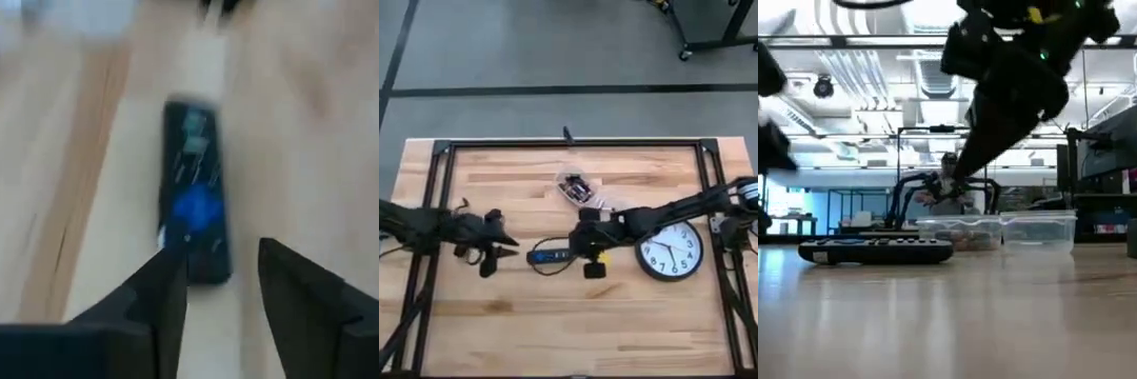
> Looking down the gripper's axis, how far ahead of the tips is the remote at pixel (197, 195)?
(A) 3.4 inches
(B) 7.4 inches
A
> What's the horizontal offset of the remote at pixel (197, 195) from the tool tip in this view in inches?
Left: 0.3 inches
